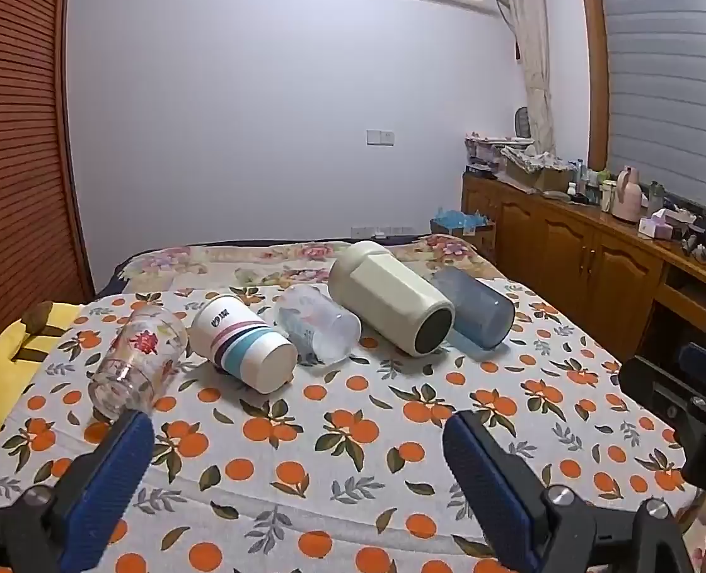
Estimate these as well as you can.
- Give a pixel on the blue tumbler, and its distance along the optical axis in centimeters. If it isn't there, say 'missing'.
- x=477, y=311, 41.5cm
- the depth at the white striped cup? If it isn't there, say 'missing'.
- Approximately 31.9cm.
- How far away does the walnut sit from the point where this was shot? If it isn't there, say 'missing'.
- missing
- i need the depth for the cream flask
If it isn't there, say 'missing'.
- I'd estimate 39.8cm.
